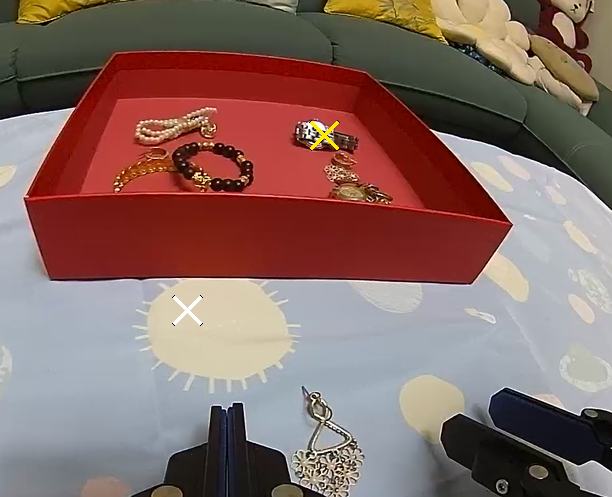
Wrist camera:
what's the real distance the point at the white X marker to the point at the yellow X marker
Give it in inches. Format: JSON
{"result_in": 7.7}
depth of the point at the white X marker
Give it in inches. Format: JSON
{"result_in": 6.4}
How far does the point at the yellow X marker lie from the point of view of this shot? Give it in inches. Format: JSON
{"result_in": 12.0}
